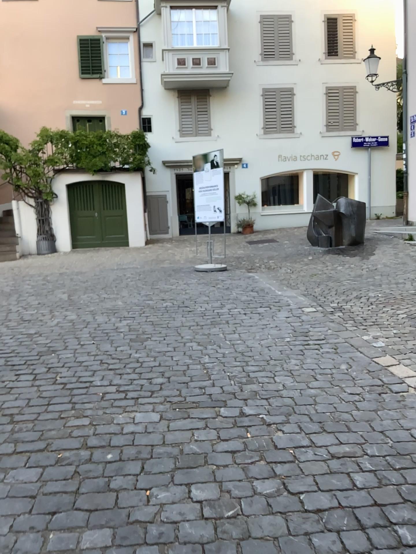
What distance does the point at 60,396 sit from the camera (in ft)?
10.3

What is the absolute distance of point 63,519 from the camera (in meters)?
1.91

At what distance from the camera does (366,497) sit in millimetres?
2008

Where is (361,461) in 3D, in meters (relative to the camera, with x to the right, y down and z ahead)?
(0.76, 0.94, 2.29)

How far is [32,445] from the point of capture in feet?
8.23

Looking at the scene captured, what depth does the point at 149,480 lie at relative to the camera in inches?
85.2

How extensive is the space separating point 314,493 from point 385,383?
1386 millimetres

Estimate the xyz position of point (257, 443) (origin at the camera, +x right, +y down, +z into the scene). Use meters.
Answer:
(0.27, 0.92, 2.46)

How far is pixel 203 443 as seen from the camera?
248cm

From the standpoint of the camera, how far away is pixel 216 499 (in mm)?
2008

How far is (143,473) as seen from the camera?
2.22 metres

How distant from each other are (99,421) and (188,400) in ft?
1.92

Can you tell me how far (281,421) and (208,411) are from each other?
1.50 feet

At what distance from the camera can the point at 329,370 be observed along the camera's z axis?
3.46 m

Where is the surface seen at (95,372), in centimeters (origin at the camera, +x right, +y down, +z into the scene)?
(-86, 78, 359)

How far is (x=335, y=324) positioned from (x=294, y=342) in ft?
2.34
